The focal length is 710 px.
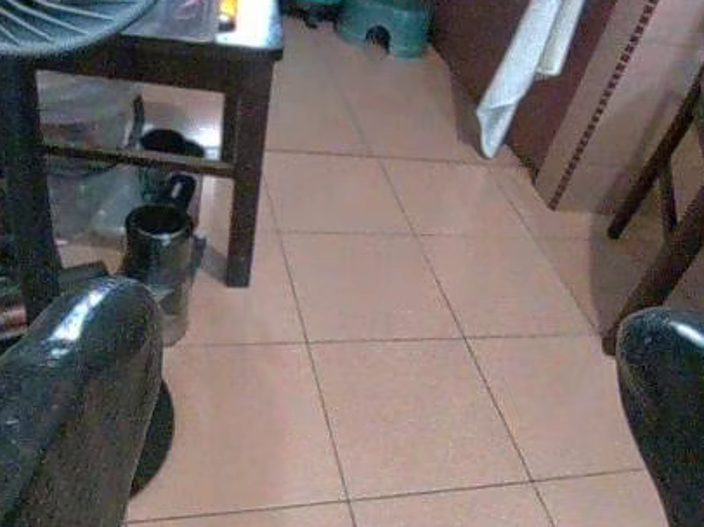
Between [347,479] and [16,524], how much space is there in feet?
2.974

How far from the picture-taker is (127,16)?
479 millimetres

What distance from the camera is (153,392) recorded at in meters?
0.101

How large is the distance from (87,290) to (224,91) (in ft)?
2.853

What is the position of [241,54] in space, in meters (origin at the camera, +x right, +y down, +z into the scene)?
(-0.136, -0.258, 0.881)

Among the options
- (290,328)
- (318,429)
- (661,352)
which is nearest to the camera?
(661,352)

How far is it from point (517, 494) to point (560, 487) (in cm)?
7.1

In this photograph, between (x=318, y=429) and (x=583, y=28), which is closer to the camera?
(x=318, y=429)

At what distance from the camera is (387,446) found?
3.211 ft

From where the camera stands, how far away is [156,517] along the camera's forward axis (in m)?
0.831

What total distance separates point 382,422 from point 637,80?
85.4 centimetres

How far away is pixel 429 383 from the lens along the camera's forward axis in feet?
3.544

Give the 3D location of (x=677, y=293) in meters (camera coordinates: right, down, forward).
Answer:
(0.655, 0.062, 1.427)

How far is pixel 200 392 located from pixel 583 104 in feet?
3.186

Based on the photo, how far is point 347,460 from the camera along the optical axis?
3.109ft

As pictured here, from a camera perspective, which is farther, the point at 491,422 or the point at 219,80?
the point at 491,422

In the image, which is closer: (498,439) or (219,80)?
(219,80)

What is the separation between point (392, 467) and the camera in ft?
3.138

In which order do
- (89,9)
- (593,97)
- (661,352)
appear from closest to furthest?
(661,352) < (89,9) < (593,97)

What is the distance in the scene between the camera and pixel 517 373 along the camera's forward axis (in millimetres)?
1142

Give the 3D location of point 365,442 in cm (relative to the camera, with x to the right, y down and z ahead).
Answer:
(1.8, 24.9, 97.5)

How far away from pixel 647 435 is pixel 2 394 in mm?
78

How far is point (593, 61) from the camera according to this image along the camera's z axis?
1.414m
